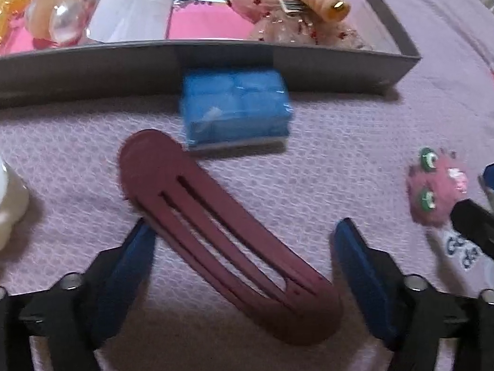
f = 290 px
Suppose a toy car drives from the maroon clip straight to the photo's left side. Does it have to cross the middle of the photo?
No.
Would the maroon clip survive a crop that discards the right half of the image?
Yes.
Suppose a robot drags the tray at (147, 67) a little to the right. Relative to the image, is that toward the centre or away from the centre?
Toward the centre.
Suppose the planner flips the frame vertically. Which side, left or right, holds the tray at (147, 67)?
Left.
